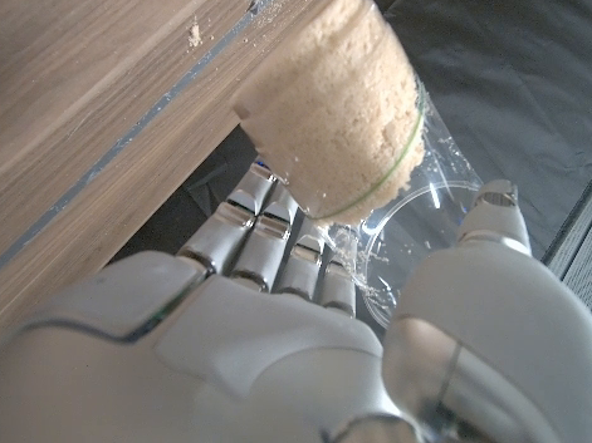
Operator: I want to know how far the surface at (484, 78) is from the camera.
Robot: 71.6 centimeters.
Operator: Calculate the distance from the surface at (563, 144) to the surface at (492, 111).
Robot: 26.1 centimeters.
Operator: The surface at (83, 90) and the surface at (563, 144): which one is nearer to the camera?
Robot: The surface at (83, 90).
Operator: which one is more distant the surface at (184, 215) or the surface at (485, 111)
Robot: The surface at (485, 111).
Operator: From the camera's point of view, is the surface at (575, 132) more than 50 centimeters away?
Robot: Yes.
